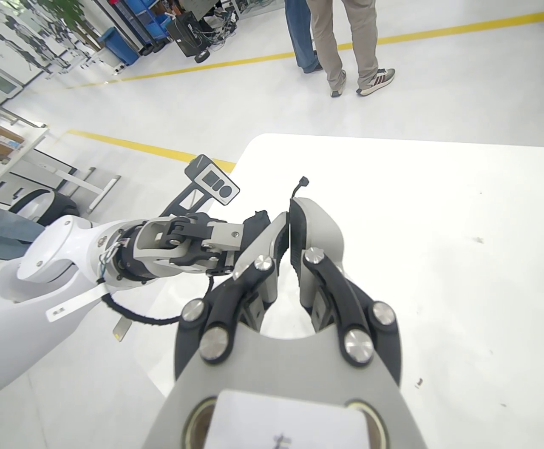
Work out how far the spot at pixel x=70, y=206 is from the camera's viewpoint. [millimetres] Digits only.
2074
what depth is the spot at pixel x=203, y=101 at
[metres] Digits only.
2.375
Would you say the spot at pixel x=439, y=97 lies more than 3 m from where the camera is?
no
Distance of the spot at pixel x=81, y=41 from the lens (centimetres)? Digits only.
384.1
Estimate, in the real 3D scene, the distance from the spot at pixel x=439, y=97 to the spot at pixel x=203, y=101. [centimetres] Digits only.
243.4
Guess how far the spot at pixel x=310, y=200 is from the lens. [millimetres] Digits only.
117
